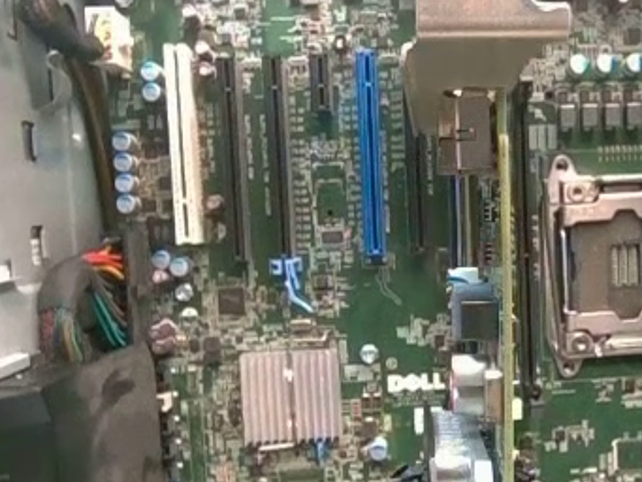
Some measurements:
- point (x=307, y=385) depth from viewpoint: 14 in
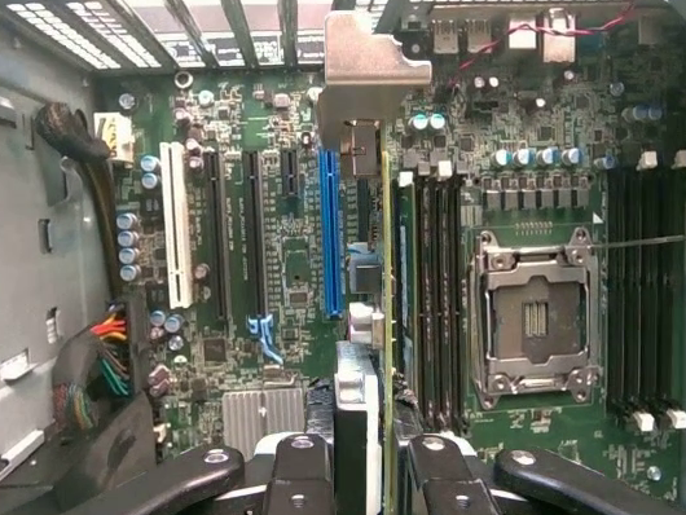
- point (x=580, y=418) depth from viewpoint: 12 in
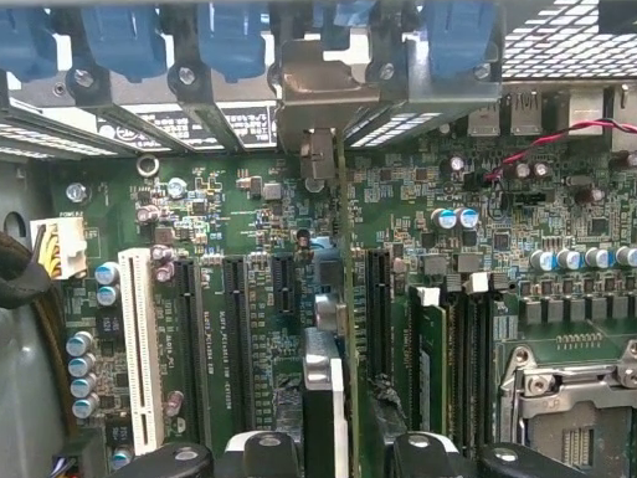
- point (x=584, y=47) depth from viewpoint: 6 in
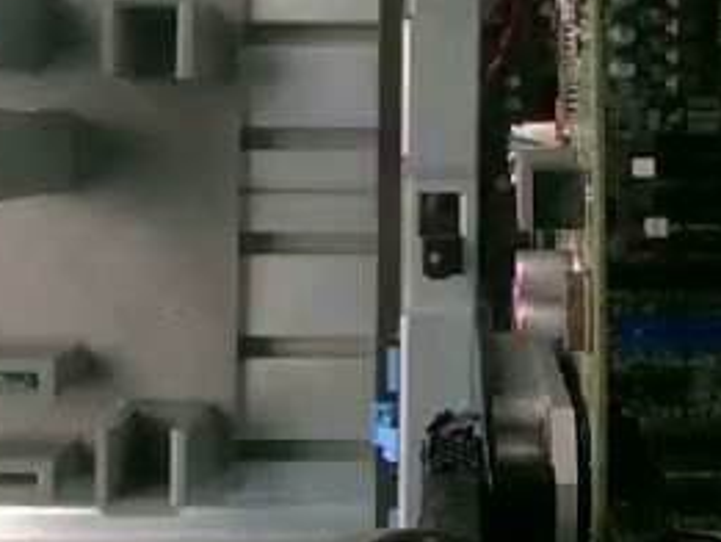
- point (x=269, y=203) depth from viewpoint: 17 in
